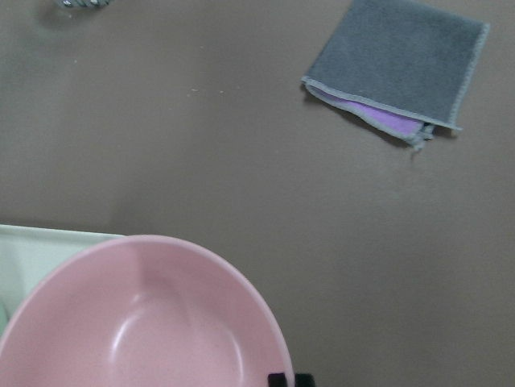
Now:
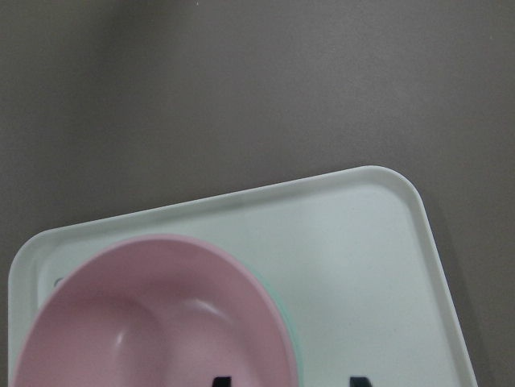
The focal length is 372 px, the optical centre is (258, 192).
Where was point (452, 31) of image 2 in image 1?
[248, 138]
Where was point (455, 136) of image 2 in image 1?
[208, 229]
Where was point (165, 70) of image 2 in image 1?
[30, 111]
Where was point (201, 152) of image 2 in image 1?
[27, 186]
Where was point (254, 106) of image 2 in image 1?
[78, 160]
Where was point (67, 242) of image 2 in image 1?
out of view
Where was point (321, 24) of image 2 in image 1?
[153, 104]
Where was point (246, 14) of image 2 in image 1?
[104, 79]
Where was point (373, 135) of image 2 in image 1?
[150, 209]
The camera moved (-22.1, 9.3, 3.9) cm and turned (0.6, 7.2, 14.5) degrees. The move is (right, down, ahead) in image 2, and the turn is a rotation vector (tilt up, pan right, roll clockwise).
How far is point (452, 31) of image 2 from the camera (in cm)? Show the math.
In image 1: (248, 138)
Lens distortion: small
Corrected for the turn = (248, 138) rotated by (-0.6, -7.2, -14.5) degrees = (188, 151)
Disparity in x = 188 - 452 = -264 px
Pixels from centre = 188 - 258 = -70 px
Depth = (focal length * move right - pixels from centre * move ahead) / disparity = (372 * (-22.1) - (-70) * 3.9) / (-264) = (-8221.2 - (-273)) / (-264) = -7948.2 / (-264) = 30.1 cm
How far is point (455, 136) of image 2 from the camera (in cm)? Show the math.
In image 1: (208, 229)
Lens distortion: small
Corrected for the turn = (208, 229) rotated by (-0.6, -7.2, -14.5) degrees = (172, 251)
Disparity in x = 172 - 455 = -283 px
Pixels from centre = 172 - 258 = -86 px
Depth = (focal length * move right - pixels from centre * move ahead) / disparity = (372 * (-22.1) - (-86) * 3.9) / (-283) = (-8221.2 - (-335.4)) / (-283) = -7885.8 / (-283) = 27.9 cm
